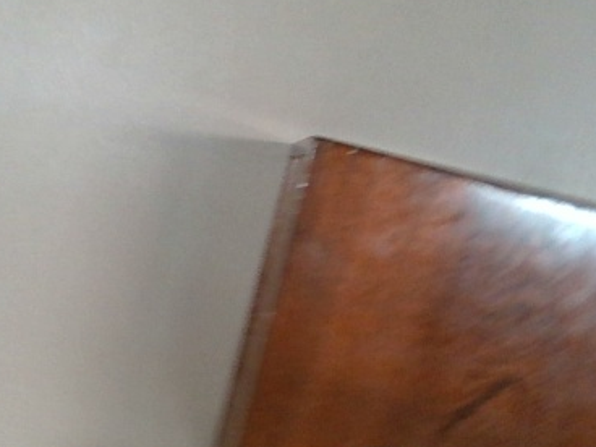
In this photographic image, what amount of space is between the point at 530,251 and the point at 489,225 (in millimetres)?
30

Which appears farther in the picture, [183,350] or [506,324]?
[183,350]

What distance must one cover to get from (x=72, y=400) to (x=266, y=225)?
0.860 feet

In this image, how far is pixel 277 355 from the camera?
39.3cm

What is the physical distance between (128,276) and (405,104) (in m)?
0.31

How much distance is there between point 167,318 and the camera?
23.59 inches

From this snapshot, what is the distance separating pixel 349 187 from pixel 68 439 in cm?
41.7

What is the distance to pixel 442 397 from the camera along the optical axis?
40.5cm

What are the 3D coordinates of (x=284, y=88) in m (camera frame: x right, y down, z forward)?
(-0.014, -0.124, 0.587)

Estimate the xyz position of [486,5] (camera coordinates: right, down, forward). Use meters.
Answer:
(0.167, -0.195, 0.593)

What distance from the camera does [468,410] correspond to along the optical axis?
1.335 ft

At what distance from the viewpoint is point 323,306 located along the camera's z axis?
0.39m

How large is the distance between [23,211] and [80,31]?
0.18 m

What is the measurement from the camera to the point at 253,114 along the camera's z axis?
1.925ft

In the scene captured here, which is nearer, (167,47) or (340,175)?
(340,175)

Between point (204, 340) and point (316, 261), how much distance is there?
0.25 metres

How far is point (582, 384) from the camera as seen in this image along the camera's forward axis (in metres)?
0.41

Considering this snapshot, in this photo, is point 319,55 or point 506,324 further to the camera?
point 319,55

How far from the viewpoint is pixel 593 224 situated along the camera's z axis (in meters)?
0.40

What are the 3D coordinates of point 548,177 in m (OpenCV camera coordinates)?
(0.228, -0.042, 0.612)

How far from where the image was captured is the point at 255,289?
60.0cm
